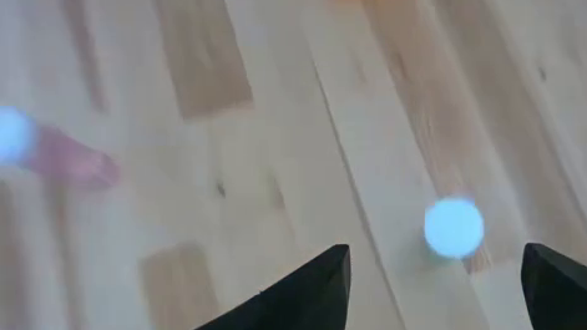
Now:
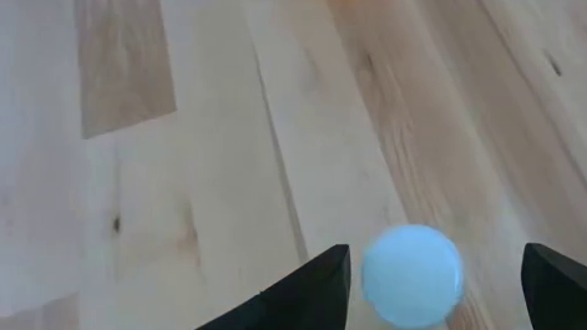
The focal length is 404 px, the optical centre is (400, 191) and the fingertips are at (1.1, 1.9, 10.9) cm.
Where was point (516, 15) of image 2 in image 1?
[514, 27]
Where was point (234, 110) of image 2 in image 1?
[300, 102]
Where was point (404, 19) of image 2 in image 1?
[427, 29]
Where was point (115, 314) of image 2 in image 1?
[229, 255]
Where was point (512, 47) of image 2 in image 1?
[510, 55]
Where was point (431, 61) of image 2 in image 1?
[449, 65]
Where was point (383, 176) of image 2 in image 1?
[416, 155]
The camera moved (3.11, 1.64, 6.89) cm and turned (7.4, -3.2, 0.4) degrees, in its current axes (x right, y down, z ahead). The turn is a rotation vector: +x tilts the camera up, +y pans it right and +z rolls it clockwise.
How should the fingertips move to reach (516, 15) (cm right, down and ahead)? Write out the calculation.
Same point in image 1: (514, 27)
Lens distortion: small
Corrected for the turn = (514, 27) rotated by (-7.4, 3.2, -0.4) degrees = (532, 82)
Parallax in y = 82 - 15 = 67 px
Pixels from centre = 82 - 191 = -109 px
Depth = (focal length · move down - pixels from centre · move ahead) / parallax = (404 · 1.64 - (-109) · 6.89) / 67 = (662.56 - (-751.01)) / 67 = 1413.57 / 67 = 21.1 cm
Right of the camera = (x - centre x) · depth / focal length = (516 - 400) · 21.1 / 404 = 6.1 cm
Down from the camera = (y - centre y) · depth / focal length = (15 - 191) · 21.1 / 404 = -9.2 cm
From the fingertips = (right, down, depth) - fingertips = (6.1, -9.2, 21.1) - (1.1, 1.9, 10.9) = (5.0, -11.1, 10.2) cm
If I closed now, would that point be between the fingertips? no
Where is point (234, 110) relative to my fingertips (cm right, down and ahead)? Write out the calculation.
Same point in image 1: (300, 102)
Lens distortion: small
Corrected for the turn = (300, 102) rotated by (-7.4, 3.2, -0.4) degrees = (325, 157)
Parallax in x = 325 - 234 = 91 px
Pixels from centre = 325 - 400 = -75 px
Depth = (focal length · move right - pixels from centre · move ahead) / parallax = (404 · 3.11 - (-75) · 6.89) / 91 = (1256.44 - (-516.75)) / 91 = 1773.19 / 91 = 19.5 cm
Right of the camera = (x - centre x) · depth / focal length = (234 - 400) · 19.5 / 404 = -8.0 cm
Down from the camera = (y - centre y) · depth / focal length = (110 - 191) · 19.5 / 404 = -3.9 cm
From the fingertips = (right, down, depth) - fingertips = (-8.0, -3.9, 19.5) - (1.1, 1.9, 10.9) = (-9.1, -5.8, 8.6) cm
If I closed now, would that point be between the fingertips? no
